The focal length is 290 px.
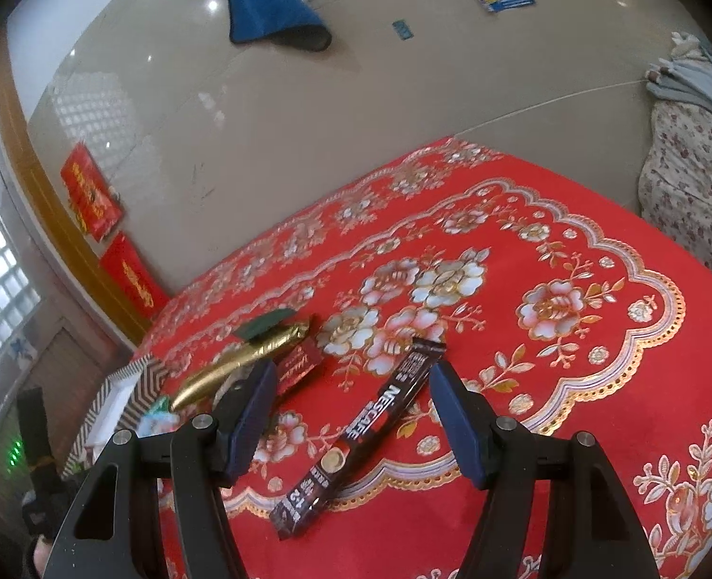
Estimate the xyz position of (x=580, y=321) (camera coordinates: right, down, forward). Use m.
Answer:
(0.129, 0.018, 0.131)

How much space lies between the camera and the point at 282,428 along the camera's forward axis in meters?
0.186

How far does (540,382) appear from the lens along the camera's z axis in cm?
12.3

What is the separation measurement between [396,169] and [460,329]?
42.4 centimetres

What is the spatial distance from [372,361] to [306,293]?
14.7 cm

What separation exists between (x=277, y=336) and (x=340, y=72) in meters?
0.531

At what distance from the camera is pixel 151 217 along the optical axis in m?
0.599

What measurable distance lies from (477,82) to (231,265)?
67.2 centimetres

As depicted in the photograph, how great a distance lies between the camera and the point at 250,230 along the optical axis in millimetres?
644

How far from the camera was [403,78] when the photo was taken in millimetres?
480

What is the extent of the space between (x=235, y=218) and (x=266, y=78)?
12.90 inches

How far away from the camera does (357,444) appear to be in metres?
0.140

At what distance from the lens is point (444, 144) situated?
0.509 m

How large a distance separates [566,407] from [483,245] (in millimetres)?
155

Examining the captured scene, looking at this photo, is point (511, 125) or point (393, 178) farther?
point (511, 125)

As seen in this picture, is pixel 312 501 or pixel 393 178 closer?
pixel 312 501

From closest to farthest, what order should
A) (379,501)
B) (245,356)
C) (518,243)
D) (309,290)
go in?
1. (379,501)
2. (518,243)
3. (245,356)
4. (309,290)

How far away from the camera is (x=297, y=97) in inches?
19.45

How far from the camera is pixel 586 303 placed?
13.6 cm

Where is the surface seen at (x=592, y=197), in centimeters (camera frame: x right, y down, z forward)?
(21.7, -8.6, 19.4)

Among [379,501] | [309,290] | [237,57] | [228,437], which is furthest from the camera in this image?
[237,57]

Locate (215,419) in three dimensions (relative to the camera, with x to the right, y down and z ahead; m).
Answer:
(-0.041, 0.038, 0.072)

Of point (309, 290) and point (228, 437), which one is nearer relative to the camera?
point (228, 437)
